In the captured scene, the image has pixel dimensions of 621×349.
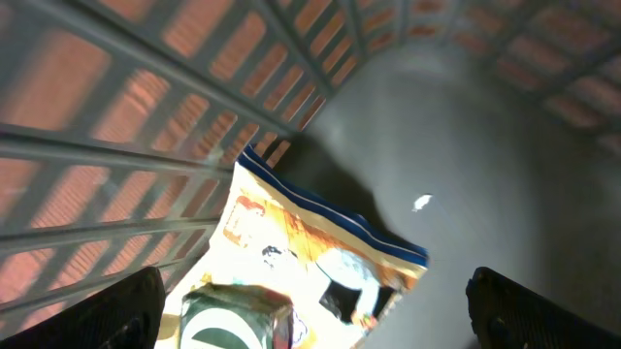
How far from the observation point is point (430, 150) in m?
0.228

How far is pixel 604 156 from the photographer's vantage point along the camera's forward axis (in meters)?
0.208

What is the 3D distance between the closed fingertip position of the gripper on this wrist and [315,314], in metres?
0.101

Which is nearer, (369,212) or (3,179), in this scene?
(3,179)

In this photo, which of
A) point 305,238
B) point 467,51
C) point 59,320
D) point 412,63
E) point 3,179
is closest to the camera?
point 59,320

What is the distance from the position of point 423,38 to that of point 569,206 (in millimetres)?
151

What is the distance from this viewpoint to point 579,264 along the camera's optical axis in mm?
208

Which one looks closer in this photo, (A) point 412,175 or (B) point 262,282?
(B) point 262,282

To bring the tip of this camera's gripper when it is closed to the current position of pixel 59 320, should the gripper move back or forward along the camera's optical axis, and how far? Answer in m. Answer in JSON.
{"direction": "back", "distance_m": 0.030}

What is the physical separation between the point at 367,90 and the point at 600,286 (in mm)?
205

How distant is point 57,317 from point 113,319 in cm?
1.2

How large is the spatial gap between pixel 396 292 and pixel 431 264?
49 mm

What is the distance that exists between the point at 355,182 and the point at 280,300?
0.100 m

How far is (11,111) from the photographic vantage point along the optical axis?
0.296 feet

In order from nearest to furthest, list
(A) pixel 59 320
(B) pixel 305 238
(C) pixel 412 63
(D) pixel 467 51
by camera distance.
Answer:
(A) pixel 59 320, (B) pixel 305 238, (D) pixel 467 51, (C) pixel 412 63

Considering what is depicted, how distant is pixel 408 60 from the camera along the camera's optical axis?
0.230 meters

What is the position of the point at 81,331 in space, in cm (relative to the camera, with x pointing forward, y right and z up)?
(6.7, -5.0, -3.3)

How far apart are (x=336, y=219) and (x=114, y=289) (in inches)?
5.21

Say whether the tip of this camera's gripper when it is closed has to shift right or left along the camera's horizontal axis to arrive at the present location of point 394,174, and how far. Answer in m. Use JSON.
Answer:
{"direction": "right", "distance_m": 0.061}

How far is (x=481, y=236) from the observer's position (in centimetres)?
21.9

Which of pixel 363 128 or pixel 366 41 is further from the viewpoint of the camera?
pixel 363 128

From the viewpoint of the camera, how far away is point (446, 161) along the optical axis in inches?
8.87

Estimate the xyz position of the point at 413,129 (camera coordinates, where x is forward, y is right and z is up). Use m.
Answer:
(0.231, 0.074, 0.034)

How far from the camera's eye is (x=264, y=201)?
18.4 centimetres

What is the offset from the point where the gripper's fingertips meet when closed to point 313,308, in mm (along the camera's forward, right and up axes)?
(89, 2, -45)

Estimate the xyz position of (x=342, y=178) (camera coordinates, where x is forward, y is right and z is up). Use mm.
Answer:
(240, 22, -3)

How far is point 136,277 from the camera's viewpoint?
85 mm
